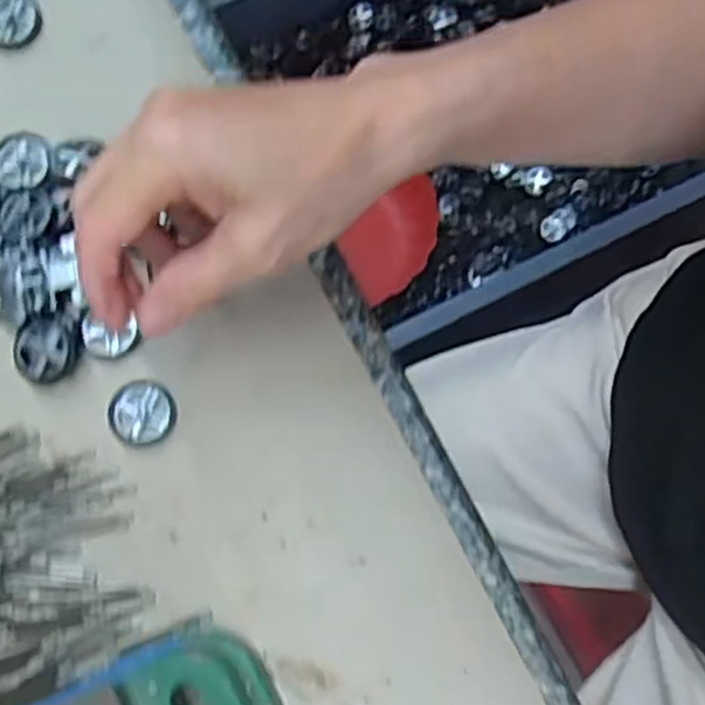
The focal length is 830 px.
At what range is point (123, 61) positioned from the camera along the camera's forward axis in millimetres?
427

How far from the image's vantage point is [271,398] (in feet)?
1.170

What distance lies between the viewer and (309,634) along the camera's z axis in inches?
12.54

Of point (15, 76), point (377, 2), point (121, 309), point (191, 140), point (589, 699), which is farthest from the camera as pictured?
point (377, 2)

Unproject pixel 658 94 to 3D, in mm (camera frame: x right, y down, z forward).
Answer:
(122, -99, 341)

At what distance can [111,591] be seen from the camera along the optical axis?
33.6 cm

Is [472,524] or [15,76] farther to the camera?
[15,76]

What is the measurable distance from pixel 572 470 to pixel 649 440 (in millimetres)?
80

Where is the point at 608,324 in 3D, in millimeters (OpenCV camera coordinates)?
(163, -15, 524)

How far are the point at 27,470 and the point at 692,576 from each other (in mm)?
317

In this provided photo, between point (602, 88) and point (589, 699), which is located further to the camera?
point (589, 699)

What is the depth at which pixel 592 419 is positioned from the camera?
49.1 centimetres

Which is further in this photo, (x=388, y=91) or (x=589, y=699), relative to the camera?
(x=589, y=699)

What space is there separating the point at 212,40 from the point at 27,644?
0.283 metres

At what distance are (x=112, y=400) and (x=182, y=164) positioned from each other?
0.380 ft

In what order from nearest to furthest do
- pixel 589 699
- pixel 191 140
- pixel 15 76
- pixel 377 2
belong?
pixel 191 140
pixel 15 76
pixel 589 699
pixel 377 2

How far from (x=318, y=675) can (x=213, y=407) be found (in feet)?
0.393

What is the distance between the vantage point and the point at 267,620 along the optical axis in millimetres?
321

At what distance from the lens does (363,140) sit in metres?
0.302

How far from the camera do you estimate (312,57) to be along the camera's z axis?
3.088ft

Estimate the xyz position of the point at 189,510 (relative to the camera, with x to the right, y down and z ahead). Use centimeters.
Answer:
(-6.6, 6.7, 34.3)

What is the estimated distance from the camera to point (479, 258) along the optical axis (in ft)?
2.722

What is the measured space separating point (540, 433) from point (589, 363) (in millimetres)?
52
